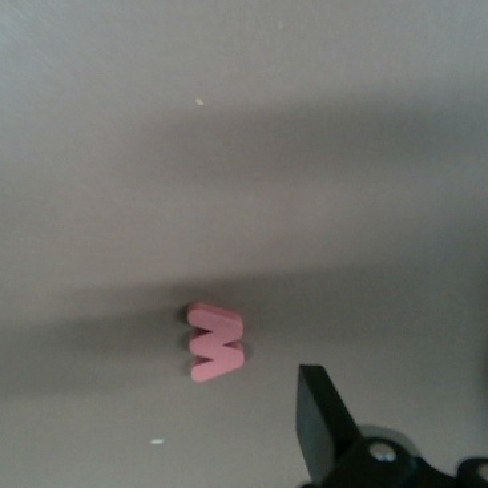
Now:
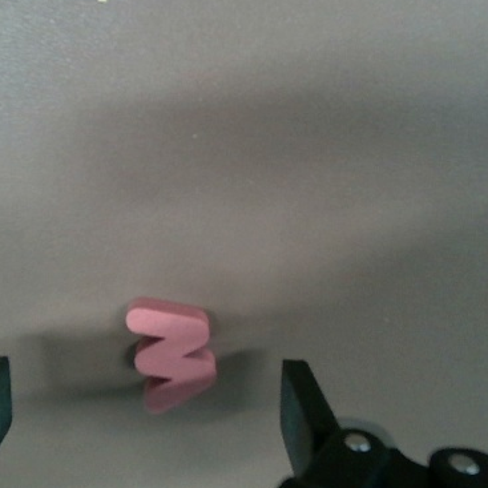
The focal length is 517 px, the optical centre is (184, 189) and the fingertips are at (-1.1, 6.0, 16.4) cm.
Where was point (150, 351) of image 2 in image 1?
[199, 339]
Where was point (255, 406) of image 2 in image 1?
[282, 377]
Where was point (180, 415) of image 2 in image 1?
[218, 383]
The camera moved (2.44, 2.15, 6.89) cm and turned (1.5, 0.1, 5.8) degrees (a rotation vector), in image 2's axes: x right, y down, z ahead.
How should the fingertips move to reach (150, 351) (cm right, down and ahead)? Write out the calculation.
In image 1: (199, 339)
Lens distortion: small
Corrected for the turn = (199, 339) rotated by (-1.5, -0.1, -5.8) degrees = (214, 351)
Parallax in x = 214 − 150 = 64 px
Pixels from centre = 214 − 184 = 30 px
Depth = (focal length × move right − pixels from centre × move ahead) / parallax = (517 × 2.44 − 30 × 6.89) / 64 = (1261.48 − 206.7) / 64 = 1054.78 / 64 = 16.5 cm
Right of the camera = (x − centre x) × depth / focal length = (150 − 184) × 16.5 / 517 = -1.1 cm
Down from the camera = (y − centre y) × depth / focal length = (351 − 189) × 16.5 / 517 = 5.2 cm
From the fingertips = (right, down, depth) − fingertips = (-1.1, 5.2, 16.5) − (-1.1, 6.0, 16.4) = (0.0, -0.8, 0.1) cm
Would the fingertips close on that exact spot? yes
